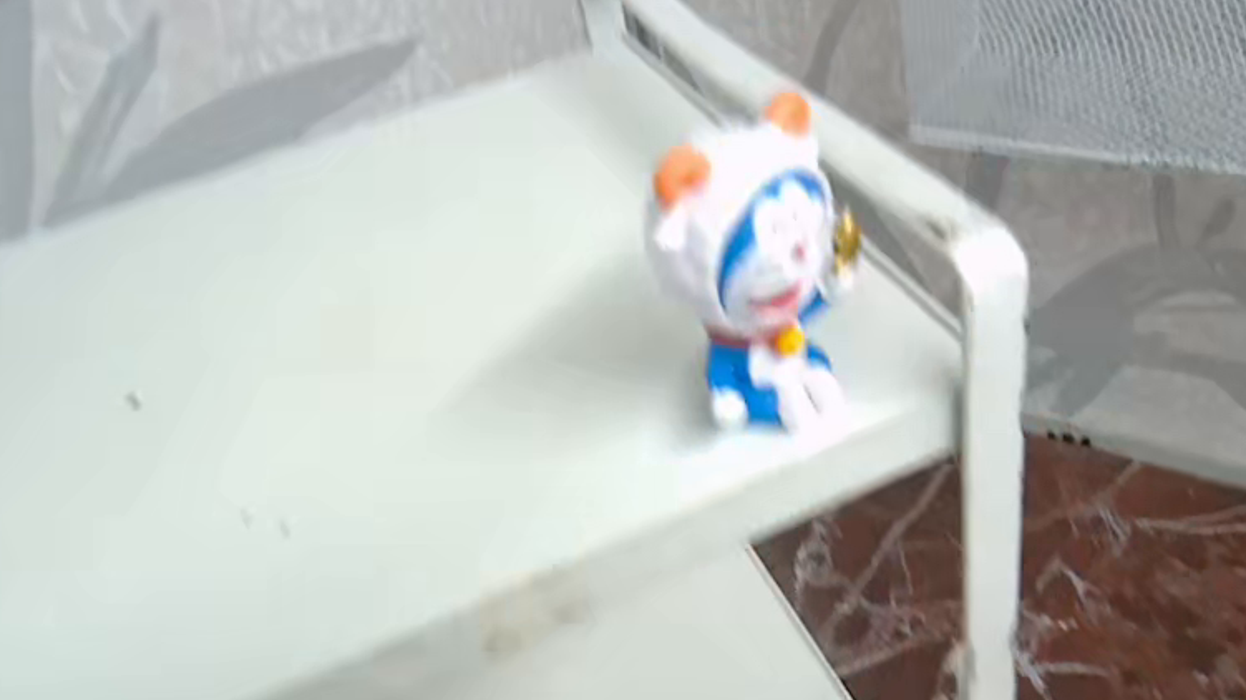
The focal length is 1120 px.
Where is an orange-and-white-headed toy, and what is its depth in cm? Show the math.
Position in the image: (750, 238)
Edges: (710, 131), (822, 420)
Size in the image = sqrt((822 - 710)**2 + (420 - 131)**2) = 310 px
Real size ~ 4.8 cm
Distance = focal length * real size / size in the image = 1120 * 4.8 / 310 = 17.3 cm
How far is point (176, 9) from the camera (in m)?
0.536
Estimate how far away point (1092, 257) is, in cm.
68.9
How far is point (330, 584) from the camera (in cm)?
17.8
